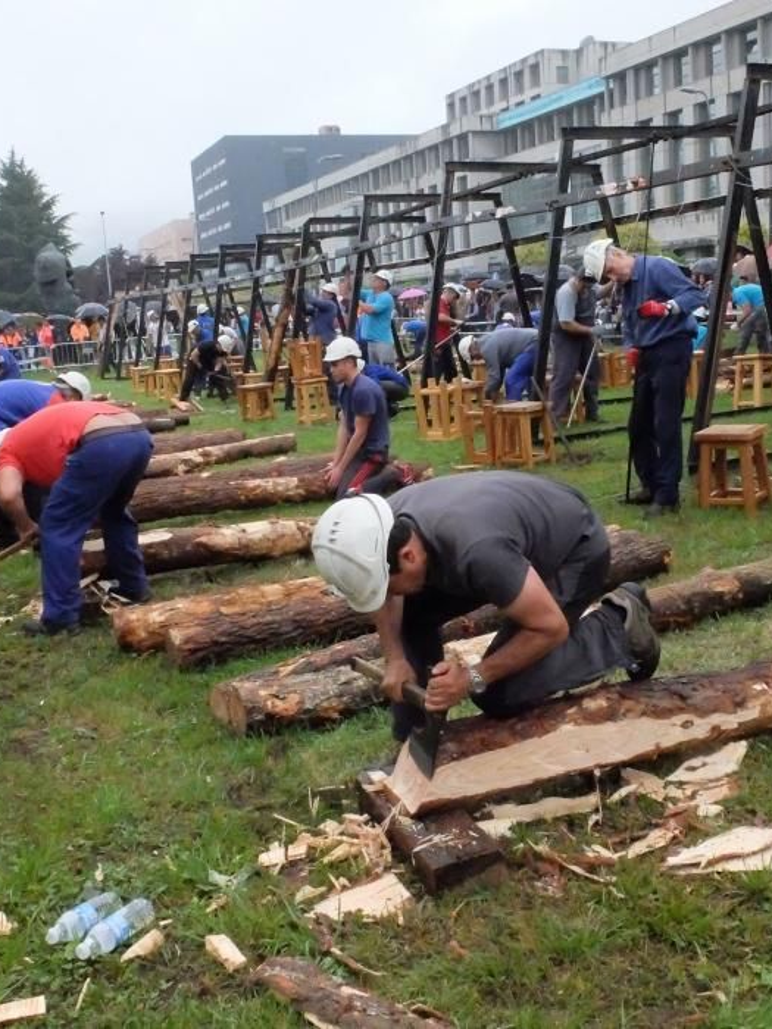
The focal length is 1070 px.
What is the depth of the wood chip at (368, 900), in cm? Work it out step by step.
Opposite edges: (316, 903), (412, 903)
True size ≈ 30.1 cm
Apparent size = 412 − 316 = 96 px
Distance from the camera = focal length × true size ÷ apparent size = 1070 × 30.1 ÷ 96 = 335.5 cm
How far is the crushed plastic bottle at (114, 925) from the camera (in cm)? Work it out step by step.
Opposite edges: (76, 957), (153, 905)
True size ≈ 28.6 cm
Apparent size = √((153 − 76)² + (957 − 905)²) = 93 px
Distance from the camera = focal length × true size ÷ apparent size = 1070 × 28.6 ÷ 93 = 329.1 cm
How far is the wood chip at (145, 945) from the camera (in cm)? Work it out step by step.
Opposite edges: (121, 962), (163, 930)
True size ≈ 15.9 cm
Apparent size = √((163 − 121)² + (962 − 930)²) = 53 px
Distance from the camera = focal length × true size ÷ apparent size = 1070 × 15.9 ÷ 53 = 321.0 cm
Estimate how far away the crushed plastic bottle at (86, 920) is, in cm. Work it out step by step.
Opposite edges: (49, 945), (112, 891)
True size ≈ 26.1 cm
Apparent size = √((112 − 49)² + (945 − 891)²) = 83 px
Distance from the camera = focal length × true size ÷ apparent size = 1070 × 26.1 ÷ 83 = 336.5 cm
